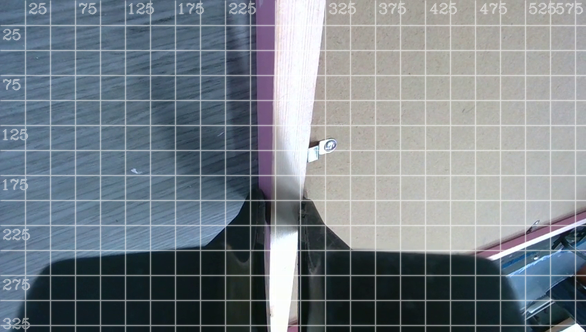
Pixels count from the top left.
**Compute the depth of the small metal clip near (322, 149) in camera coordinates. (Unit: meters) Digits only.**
0.146

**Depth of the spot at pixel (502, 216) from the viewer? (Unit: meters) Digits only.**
0.288

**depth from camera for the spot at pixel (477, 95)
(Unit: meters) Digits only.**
0.167

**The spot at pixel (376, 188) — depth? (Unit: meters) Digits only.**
0.183

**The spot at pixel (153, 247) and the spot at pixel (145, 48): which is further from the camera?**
spot at pixel (153, 247)

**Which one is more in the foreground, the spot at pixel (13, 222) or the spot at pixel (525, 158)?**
spot at pixel (13, 222)

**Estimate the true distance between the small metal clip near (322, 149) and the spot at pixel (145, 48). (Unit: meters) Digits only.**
0.085

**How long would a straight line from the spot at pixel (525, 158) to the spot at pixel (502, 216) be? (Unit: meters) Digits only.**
0.080

